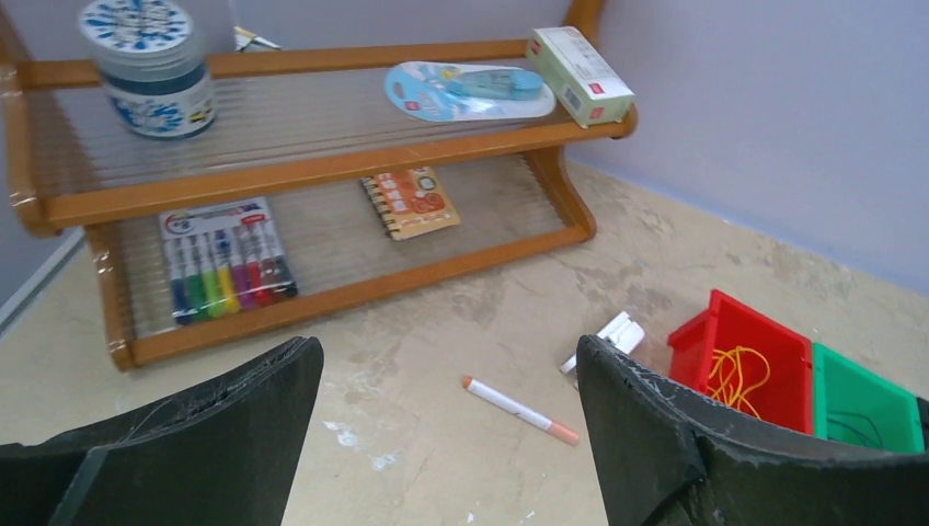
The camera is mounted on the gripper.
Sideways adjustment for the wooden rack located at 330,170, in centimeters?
Left: 9.8 cm
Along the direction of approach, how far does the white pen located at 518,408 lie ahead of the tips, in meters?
About 0.122 m
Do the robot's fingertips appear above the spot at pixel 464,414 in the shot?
Yes
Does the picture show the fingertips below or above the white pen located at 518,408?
Above
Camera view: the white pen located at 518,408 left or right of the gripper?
Right
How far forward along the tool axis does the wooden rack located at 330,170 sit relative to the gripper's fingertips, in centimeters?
About 21.0 cm
